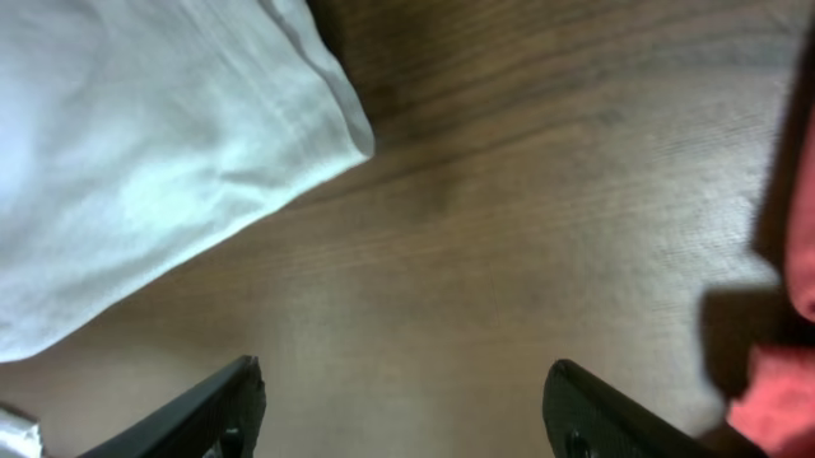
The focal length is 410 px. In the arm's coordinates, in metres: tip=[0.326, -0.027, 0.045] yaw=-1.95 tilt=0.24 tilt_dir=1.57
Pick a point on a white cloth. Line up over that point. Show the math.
White cloth: pixel (182, 116)
Going straight down, the gripper lands at: (440, 251)
Error right in the picture: about -0.088 m
Error up in the picture: about 0.042 m
Picture right, in the arm's axes = (cos(yaw), sin(yaw)) = (cos(-1.95), sin(-1.95)) = (-0.370, -0.929)
Picture up, in the arm's axes = (-sin(yaw), cos(yaw)) = (0.929, -0.370)
Move = error right * picture right + error up * picture up = -0.088 * (-0.370, -0.929) + 0.042 * (0.929, -0.370) = (0.072, 0.066) m
Goal = tip + move = (0.326, -0.027) + (0.072, 0.066) = (0.398, 0.039) m
Length of the move = sqrt(0.072^2 + 0.066^2) = 0.098 m
Lined up already (within 0.02 m)? 0.098 >= 0.02, so no
